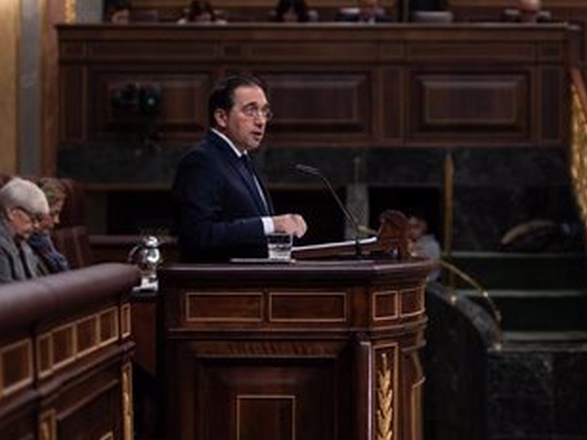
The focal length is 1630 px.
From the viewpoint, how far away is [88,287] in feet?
8.85

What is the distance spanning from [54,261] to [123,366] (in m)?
1.83

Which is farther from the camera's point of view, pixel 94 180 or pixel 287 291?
pixel 94 180

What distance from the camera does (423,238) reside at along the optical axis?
8.69 m

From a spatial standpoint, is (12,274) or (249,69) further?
(249,69)

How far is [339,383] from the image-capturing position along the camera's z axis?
3910 mm

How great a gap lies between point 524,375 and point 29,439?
5.59 meters

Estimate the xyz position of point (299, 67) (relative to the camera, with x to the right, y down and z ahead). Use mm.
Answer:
(33, -872, 9434)

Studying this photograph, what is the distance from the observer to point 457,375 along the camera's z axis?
8161 mm

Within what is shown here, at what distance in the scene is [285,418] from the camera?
3917 mm

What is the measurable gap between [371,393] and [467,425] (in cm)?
430

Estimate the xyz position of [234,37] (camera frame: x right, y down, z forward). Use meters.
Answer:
(-0.34, -1.05, 9.45)

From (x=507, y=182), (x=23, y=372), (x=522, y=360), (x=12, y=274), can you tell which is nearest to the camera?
(x=23, y=372)

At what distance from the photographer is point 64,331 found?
8.42ft

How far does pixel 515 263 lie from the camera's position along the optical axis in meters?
8.72

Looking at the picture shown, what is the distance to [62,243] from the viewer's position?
21.8 feet

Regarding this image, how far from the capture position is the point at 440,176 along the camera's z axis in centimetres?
937

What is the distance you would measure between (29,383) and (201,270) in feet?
5.26

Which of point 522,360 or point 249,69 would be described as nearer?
point 522,360

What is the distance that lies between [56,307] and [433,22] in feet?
24.5

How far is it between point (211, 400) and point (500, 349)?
3.96 metres

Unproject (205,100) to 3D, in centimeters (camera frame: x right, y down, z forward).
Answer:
(-50, -68, 937)

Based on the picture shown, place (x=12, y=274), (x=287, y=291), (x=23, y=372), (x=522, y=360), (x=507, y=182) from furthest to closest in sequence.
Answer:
(x=507, y=182), (x=522, y=360), (x=12, y=274), (x=287, y=291), (x=23, y=372)
